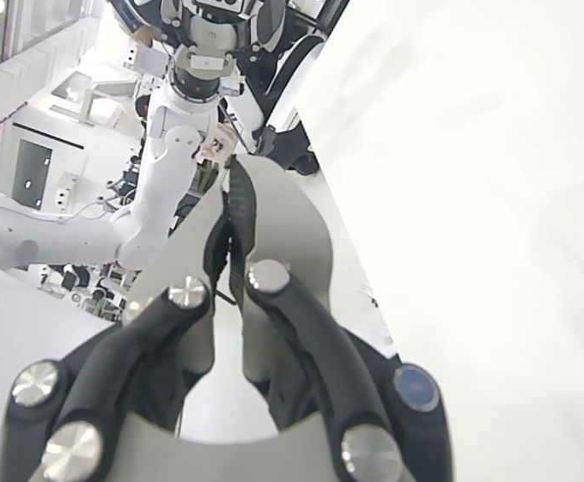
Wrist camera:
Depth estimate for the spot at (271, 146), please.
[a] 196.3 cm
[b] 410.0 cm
[a] 196.3 cm
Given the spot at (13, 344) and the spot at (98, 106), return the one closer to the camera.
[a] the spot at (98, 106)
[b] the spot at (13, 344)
[b] the spot at (13, 344)
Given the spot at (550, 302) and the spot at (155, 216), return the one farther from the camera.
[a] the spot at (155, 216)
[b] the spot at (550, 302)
[a] the spot at (155, 216)
